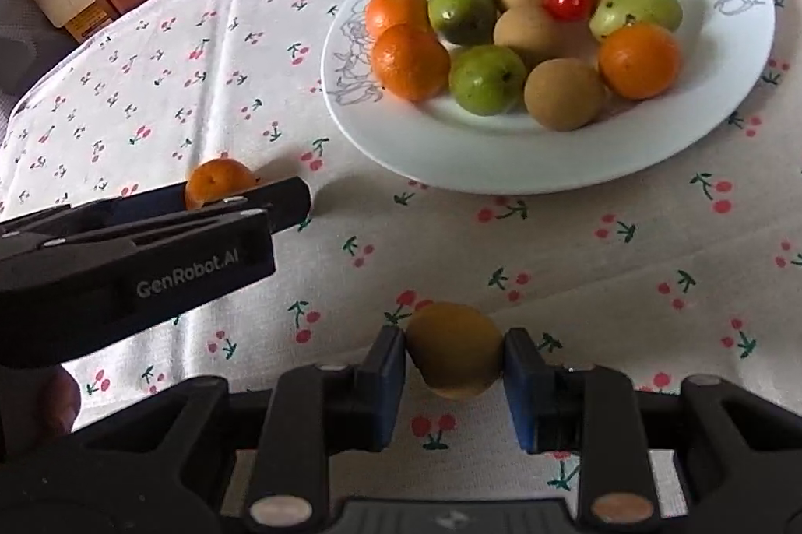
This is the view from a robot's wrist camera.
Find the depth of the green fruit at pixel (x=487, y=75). About 8.0 in.
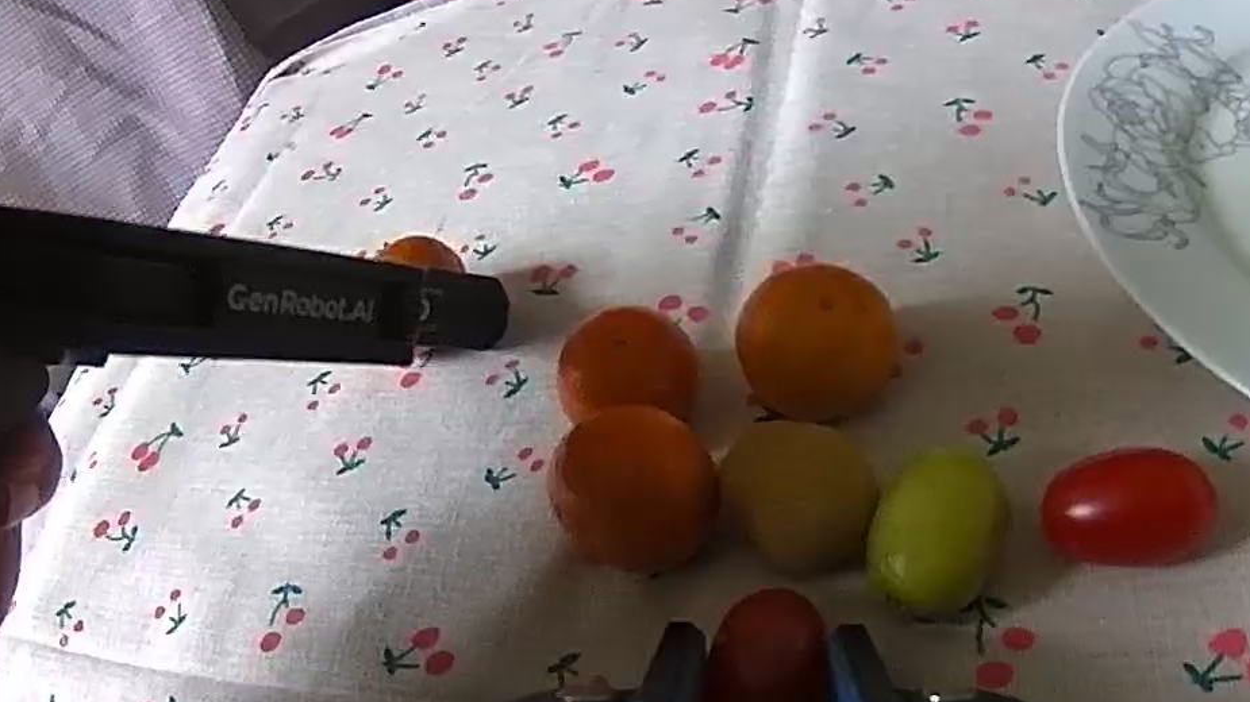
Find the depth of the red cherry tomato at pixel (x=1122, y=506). About 6.4 in.
